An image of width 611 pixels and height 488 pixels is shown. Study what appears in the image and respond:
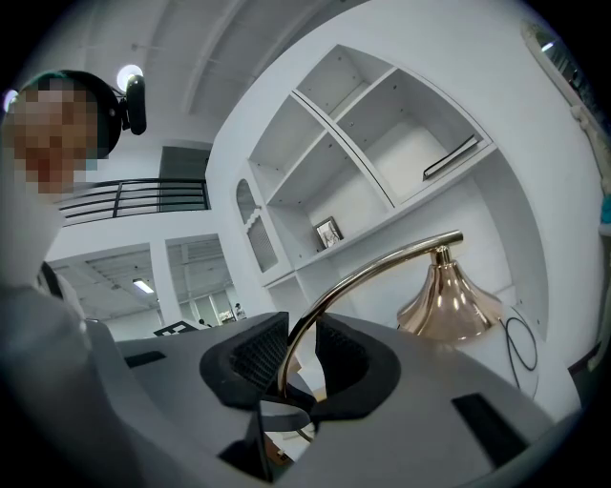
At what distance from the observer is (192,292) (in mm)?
3875

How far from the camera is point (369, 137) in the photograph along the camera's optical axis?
1.513ft

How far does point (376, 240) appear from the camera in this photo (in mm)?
572

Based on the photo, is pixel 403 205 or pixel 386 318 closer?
pixel 403 205

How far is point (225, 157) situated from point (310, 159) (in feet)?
5.560

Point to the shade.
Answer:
[449, 303]

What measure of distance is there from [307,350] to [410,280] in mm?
653

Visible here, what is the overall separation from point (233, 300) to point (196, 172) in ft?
14.453

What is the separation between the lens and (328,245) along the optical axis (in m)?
0.693

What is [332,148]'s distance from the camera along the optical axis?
1.507 feet

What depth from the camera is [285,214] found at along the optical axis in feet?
2.218

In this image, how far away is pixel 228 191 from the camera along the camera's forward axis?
1566 mm

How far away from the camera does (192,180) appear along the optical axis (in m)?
2.225

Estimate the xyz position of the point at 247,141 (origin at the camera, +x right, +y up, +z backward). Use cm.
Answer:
(-55.2, 97.0, -117.0)

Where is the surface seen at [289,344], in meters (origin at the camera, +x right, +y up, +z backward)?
(-0.012, -0.083, -0.102)

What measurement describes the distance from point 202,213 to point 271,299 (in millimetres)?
2084

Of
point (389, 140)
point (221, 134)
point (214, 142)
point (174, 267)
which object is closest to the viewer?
point (389, 140)

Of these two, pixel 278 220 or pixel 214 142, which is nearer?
pixel 278 220
